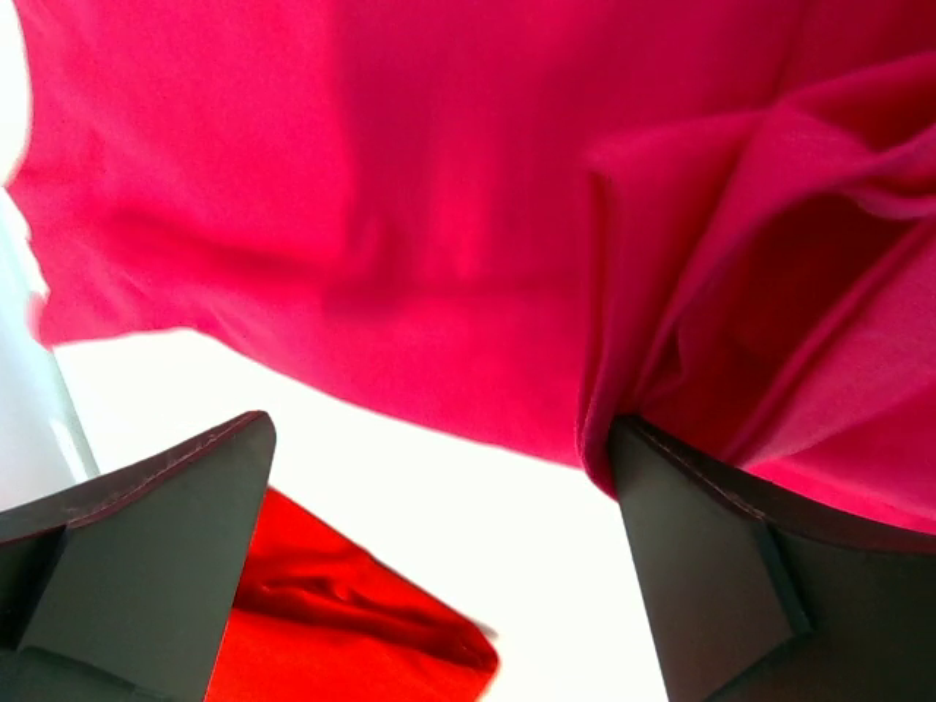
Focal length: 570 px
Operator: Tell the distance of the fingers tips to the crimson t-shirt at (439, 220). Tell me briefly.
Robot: The straight-line distance between the gripper tips and the crimson t-shirt at (439, 220) is 60 millimetres.
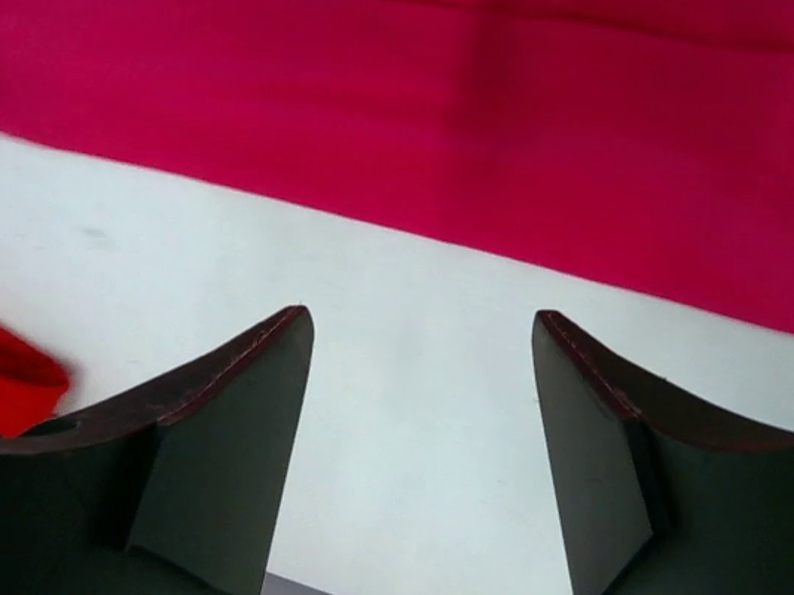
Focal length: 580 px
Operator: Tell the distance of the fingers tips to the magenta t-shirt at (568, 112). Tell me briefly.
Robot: The straight-line distance between the gripper tips and the magenta t-shirt at (568, 112) is 131 millimetres.
